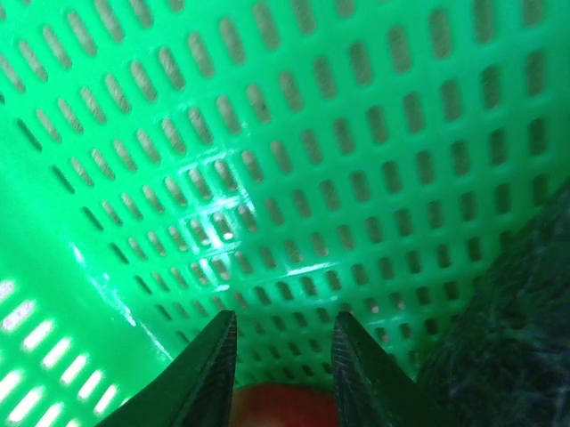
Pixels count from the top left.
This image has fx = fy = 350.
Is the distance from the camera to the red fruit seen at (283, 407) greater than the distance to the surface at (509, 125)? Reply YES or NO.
YES

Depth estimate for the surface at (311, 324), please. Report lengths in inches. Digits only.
3.9

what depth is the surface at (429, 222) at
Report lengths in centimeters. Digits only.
7.7

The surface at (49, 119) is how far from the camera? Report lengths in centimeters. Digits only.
7.6

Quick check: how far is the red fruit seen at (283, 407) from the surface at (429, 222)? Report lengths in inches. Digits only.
2.8

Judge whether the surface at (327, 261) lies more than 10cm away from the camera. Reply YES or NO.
NO

